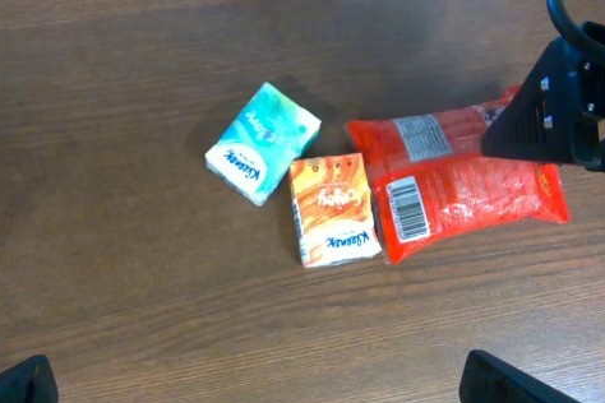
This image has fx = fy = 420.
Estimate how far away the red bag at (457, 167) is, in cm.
31.2
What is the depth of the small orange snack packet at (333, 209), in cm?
29.7
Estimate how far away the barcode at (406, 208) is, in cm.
29.6
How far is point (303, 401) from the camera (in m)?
0.29
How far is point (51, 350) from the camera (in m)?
0.28
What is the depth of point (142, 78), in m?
0.33
